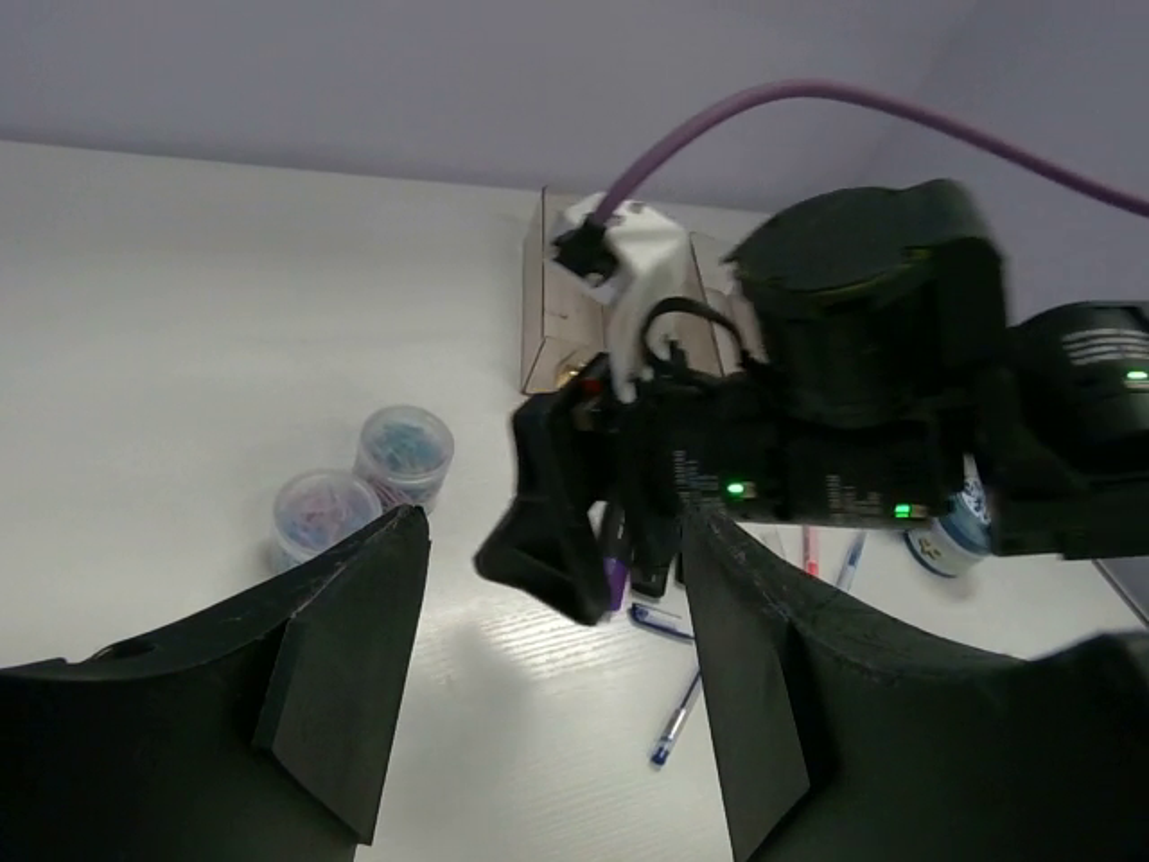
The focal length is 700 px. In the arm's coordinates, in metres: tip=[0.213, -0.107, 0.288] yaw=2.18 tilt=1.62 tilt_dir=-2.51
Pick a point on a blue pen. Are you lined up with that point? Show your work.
Blue pen: at (675, 722)
Where the gripper would land if lowered vertically: (382, 828)
Gap right in the image ≈ 0.167 m
Gap up in the image ≈ 0.071 m
Image right, in the arm's axes = (cos(yaw), sin(yaw)) = (cos(2.18), sin(2.18)) = (-0.572, 0.820)
Image up, in the arm's axes = (-sin(yaw), cos(yaw)) = (-0.820, -0.572)
Move = gap right × image right + gap up × image up = 0.167 × (-0.572, 0.820) + 0.071 × (-0.820, -0.572) = (-0.154, 0.096) m
Target = tip + move = (0.213, -0.107) + (-0.154, 0.096) = (0.059, -0.011) m
Length of the move = √((-0.154)² + 0.096²) = 0.181 m
Lined up (within 0.02 m)? 0.181 ≥ 0.02, so no
